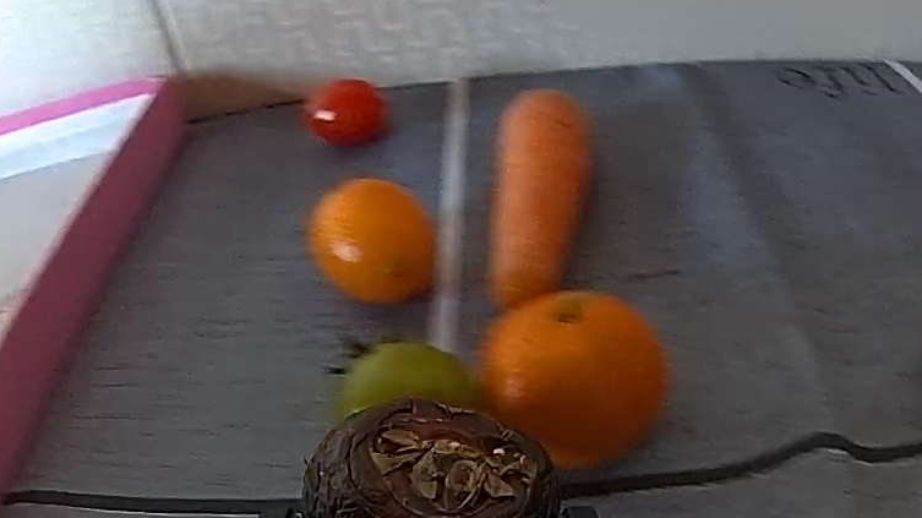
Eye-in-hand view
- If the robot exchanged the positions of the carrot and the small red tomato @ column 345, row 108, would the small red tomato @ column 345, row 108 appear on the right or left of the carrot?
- Right
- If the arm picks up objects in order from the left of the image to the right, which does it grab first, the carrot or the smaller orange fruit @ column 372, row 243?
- The smaller orange fruit
